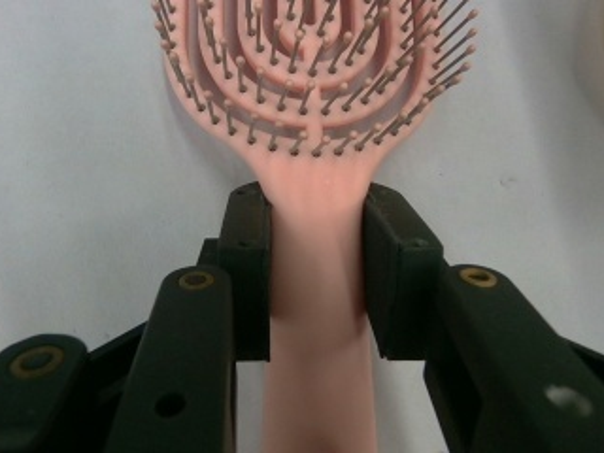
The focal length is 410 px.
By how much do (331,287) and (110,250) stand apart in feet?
0.193

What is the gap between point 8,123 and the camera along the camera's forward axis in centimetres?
10.2

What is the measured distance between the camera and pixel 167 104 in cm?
10.6

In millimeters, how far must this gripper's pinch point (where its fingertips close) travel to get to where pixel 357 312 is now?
28

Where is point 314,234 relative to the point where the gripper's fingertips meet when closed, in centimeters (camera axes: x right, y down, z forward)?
(-0.1, -0.5, -2.7)

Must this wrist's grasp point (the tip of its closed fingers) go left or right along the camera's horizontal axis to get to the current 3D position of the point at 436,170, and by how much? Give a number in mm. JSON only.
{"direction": "right", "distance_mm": 34}

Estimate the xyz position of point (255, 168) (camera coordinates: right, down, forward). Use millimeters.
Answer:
(-10, -12, 87)

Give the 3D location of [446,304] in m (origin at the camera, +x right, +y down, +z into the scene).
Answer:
(0.024, 0.013, 0.071)

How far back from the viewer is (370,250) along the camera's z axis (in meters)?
0.086

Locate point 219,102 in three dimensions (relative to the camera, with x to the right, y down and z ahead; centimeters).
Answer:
(-1.8, -2.7, 8.7)

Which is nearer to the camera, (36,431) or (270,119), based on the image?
(36,431)

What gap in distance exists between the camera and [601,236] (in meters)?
0.120

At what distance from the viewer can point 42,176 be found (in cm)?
10.2

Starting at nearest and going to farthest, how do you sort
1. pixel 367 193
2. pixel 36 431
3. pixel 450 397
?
pixel 36 431
pixel 450 397
pixel 367 193

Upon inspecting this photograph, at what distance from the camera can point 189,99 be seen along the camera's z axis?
87mm

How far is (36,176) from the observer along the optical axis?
4.02 inches

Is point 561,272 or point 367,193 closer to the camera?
point 367,193

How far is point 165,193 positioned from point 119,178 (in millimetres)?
12

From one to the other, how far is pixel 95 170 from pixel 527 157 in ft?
0.387

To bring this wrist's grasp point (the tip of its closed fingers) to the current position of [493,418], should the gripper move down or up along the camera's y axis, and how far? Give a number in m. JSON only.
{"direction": "down", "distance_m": 0.019}

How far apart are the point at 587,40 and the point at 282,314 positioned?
11.7 cm

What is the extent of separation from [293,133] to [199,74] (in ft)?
0.080

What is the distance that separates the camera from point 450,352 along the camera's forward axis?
0.071 meters

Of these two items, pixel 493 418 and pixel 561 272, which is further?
pixel 561 272

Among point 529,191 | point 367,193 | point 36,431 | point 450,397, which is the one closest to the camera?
point 36,431

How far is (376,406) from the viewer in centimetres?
11.2

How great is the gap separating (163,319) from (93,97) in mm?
73
